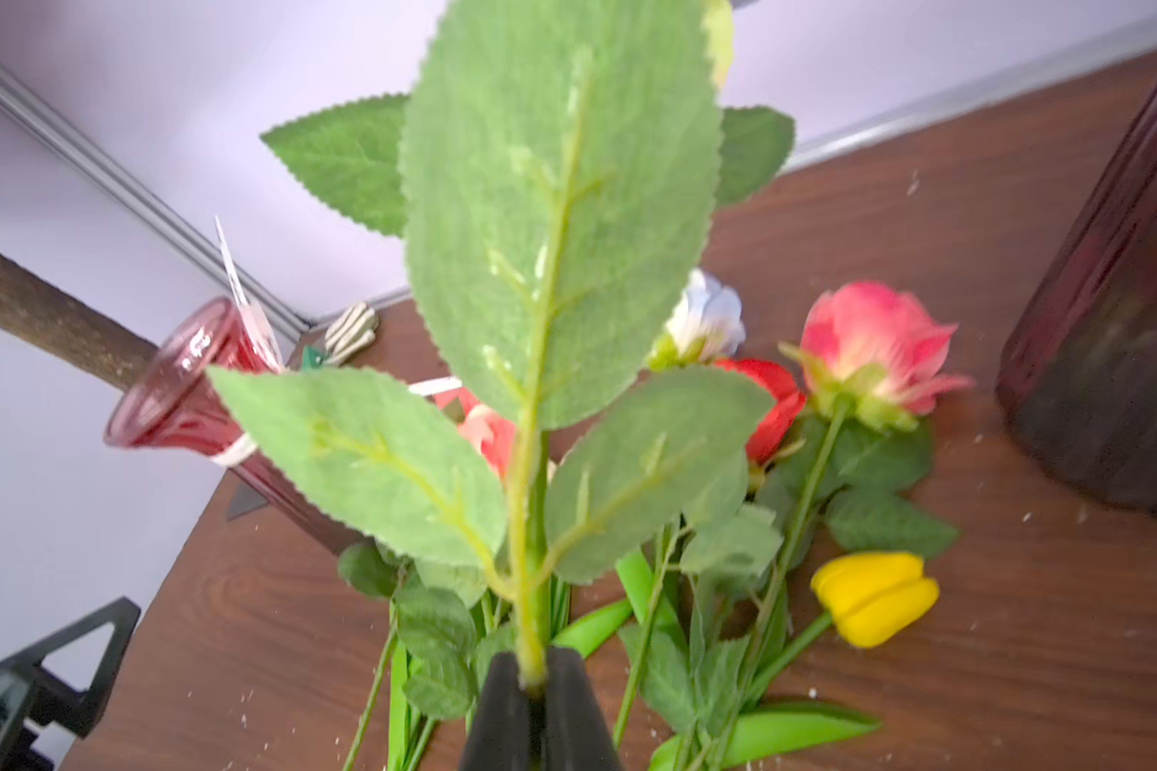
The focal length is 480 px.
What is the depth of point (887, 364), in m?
0.24
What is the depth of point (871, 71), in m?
0.36
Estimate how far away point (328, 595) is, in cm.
44.6
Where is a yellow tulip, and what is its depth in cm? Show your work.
Position in the image: (873, 590)
Opposite edges: (832, 616), (923, 562)
Size in pixels = √((923 − 832)² + (616 − 562)²) = 106 px
Real size ≈ 4.5 cm
Depth = focal length × real size / size in pixels = 480 × 4.5 / 106 = 20.4 cm
